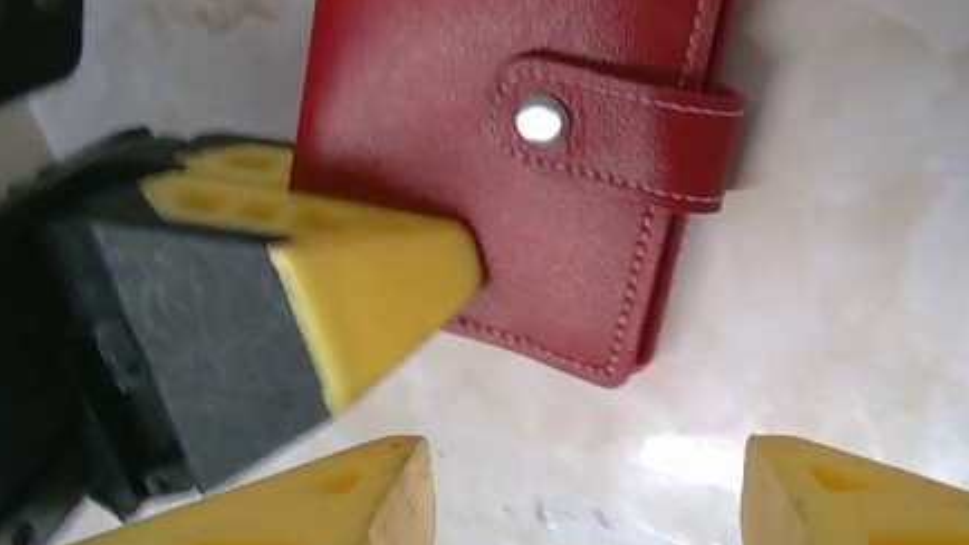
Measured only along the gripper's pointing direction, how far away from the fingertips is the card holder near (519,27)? About 8.0 centimeters
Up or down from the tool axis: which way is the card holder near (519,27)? Up
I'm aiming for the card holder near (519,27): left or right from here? Left
